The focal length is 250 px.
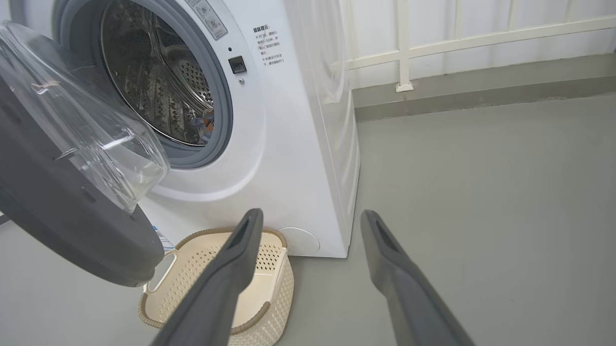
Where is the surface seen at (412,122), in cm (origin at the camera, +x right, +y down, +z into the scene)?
(41.7, -20.0, 97.7)

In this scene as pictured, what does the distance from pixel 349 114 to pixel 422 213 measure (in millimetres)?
306

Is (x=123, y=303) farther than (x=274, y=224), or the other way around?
(x=123, y=303)

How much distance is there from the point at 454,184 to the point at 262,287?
0.553 m

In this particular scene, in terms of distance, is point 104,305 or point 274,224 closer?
point 274,224

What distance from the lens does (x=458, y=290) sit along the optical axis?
1.421ft

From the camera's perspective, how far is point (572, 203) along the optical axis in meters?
0.512

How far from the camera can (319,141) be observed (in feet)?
1.244

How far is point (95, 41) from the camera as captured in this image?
42.2cm

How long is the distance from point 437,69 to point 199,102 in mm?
973

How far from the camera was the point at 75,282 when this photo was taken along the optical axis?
74.0cm

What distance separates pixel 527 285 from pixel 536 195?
10.13 inches

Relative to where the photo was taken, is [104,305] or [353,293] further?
[104,305]

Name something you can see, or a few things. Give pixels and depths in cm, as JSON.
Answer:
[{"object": "drum", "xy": [153, 70], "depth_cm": 62.2}]

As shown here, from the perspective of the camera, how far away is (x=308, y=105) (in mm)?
343

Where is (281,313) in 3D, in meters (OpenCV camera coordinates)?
(-0.046, 0.253, 0.435)

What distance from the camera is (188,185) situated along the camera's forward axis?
0.523 m

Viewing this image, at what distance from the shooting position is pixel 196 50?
345mm
